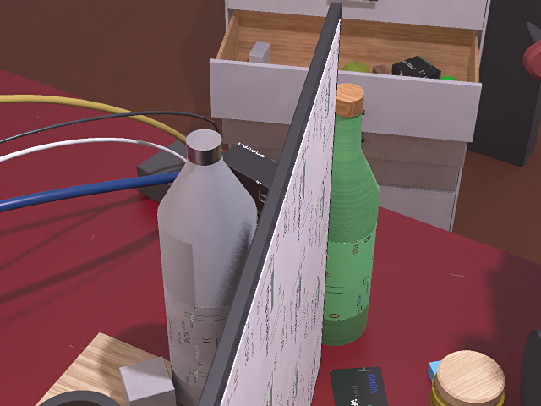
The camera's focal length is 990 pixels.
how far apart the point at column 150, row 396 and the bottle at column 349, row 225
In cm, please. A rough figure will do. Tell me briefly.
Somewhere around 25 cm.
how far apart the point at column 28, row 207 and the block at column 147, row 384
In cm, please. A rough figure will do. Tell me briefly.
Somewhere around 37 cm.
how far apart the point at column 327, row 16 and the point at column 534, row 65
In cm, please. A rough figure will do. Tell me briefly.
Somewhere around 37 cm.
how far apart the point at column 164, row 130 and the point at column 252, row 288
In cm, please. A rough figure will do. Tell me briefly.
Somewhere around 66 cm.
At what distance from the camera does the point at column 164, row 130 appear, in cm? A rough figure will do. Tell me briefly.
Maybe 112 cm.
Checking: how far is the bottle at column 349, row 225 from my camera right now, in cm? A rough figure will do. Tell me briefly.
Roughly 96 cm.
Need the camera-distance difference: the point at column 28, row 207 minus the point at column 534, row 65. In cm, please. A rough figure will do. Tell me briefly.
27 cm, approximately.
